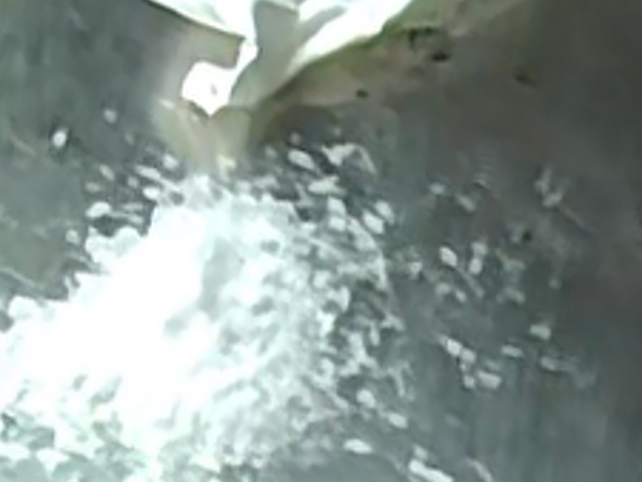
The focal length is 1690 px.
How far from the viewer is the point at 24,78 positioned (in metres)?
0.339

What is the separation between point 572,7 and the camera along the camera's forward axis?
368 mm

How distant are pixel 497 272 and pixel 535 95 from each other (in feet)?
0.158

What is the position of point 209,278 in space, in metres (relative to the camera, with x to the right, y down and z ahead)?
(-0.020, 0.007, 0.304)

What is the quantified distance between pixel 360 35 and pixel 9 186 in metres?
0.078

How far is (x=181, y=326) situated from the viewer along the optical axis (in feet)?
0.975

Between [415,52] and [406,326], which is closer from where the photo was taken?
[406,326]

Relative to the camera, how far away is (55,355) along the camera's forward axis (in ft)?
0.975

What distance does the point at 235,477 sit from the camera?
284 millimetres

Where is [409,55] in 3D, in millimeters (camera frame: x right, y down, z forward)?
(19, -39, 354)

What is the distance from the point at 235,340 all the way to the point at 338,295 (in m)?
0.022

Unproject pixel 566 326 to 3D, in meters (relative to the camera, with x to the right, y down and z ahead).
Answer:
(0.045, 0.016, 0.307)

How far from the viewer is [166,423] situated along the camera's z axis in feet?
0.950

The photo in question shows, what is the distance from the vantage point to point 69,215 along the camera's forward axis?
1.045 feet

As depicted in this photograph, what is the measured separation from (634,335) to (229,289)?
0.243ft

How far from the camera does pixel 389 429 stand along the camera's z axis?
293 millimetres

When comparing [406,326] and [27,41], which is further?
[27,41]

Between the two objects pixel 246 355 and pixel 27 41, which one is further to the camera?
pixel 27 41

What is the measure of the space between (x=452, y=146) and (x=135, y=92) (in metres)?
0.064

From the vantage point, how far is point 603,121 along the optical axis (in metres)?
0.339

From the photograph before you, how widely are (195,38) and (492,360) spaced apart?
3.58 inches
